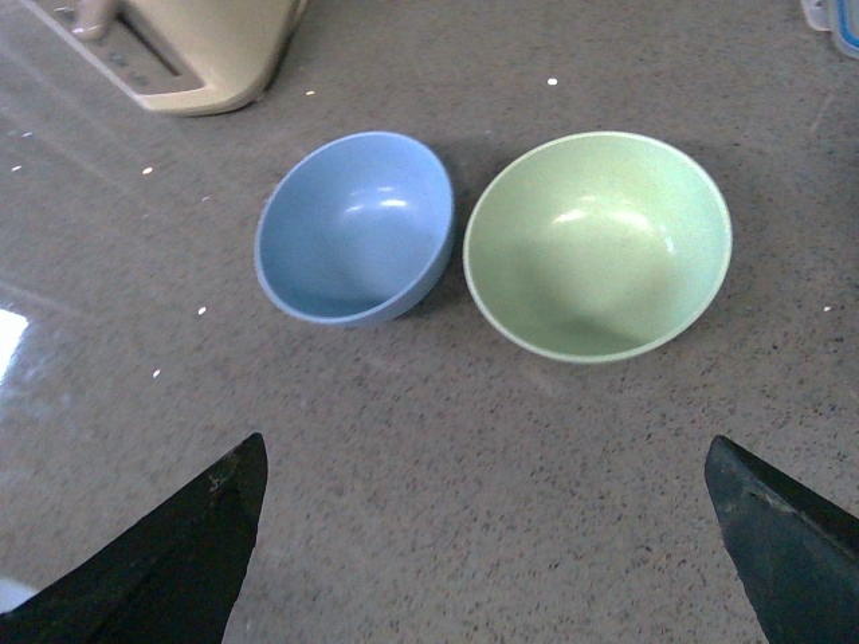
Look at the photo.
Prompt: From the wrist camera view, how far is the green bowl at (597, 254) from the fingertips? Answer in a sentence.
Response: The gap from the gripper tips to the green bowl at (597, 254) is around 25.4cm.

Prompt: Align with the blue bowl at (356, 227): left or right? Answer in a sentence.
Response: To reach the blue bowl at (356, 227), the hand has to go left.

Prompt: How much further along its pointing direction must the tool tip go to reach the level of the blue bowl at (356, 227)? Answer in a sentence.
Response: Measured along the approach axis, the fingertips are short of the blue bowl at (356, 227) by 28.8cm.

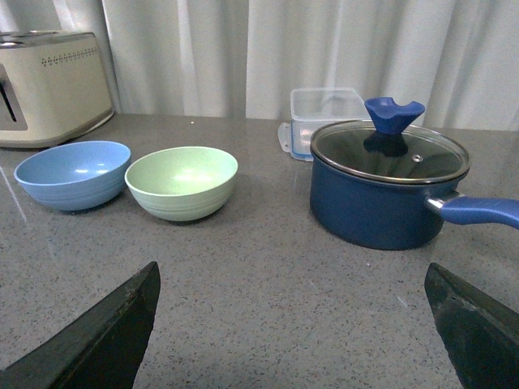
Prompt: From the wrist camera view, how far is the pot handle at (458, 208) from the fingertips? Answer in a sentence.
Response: The gap from the gripper tips to the pot handle at (458, 208) is around 24.1cm.

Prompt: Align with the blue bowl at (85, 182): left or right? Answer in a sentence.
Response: To reach the blue bowl at (85, 182), the hand has to go left.

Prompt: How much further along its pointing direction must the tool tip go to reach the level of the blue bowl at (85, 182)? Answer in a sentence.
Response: Measured along the approach axis, the fingertips are short of the blue bowl at (85, 182) by 25.2cm.

